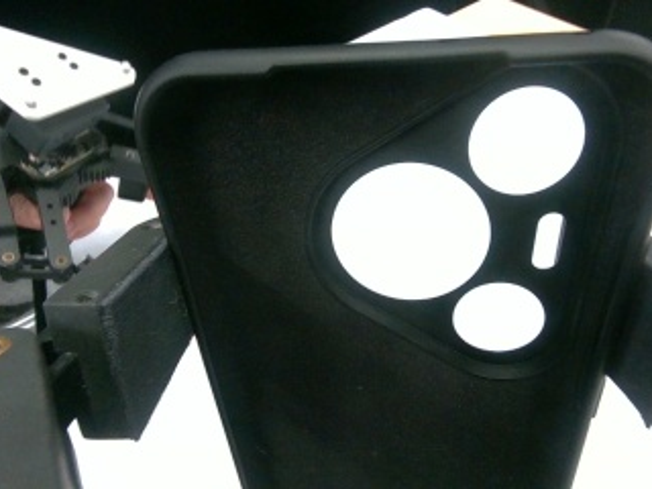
depth from camera for the spot at pixel (x=469, y=363)
[cm] Just the number.
8.7
The spot at pixel (x=630, y=284) or the spot at pixel (x=1, y=147), farther from camera?
spot at pixel (x=1, y=147)
Quick one: the spot at pixel (x=21, y=159) or the spot at pixel (x=365, y=125), which is farther out from the camera?
spot at pixel (x=21, y=159)
How long would a straight line from the spot at pixel (x=630, y=284) to the spot at pixel (x=618, y=137) be, in cm? Just the number.
2.7
Compare the spot at pixel (x=422, y=331) with the spot at pixel (x=618, y=137): which one is closer to the camera?
spot at pixel (x=618, y=137)
